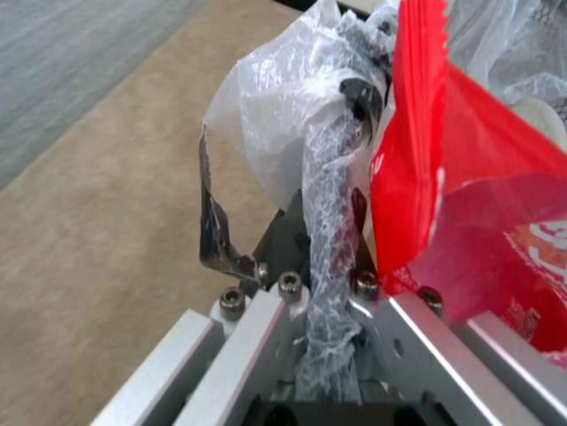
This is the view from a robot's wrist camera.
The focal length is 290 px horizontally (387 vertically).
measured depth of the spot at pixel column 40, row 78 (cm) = 56
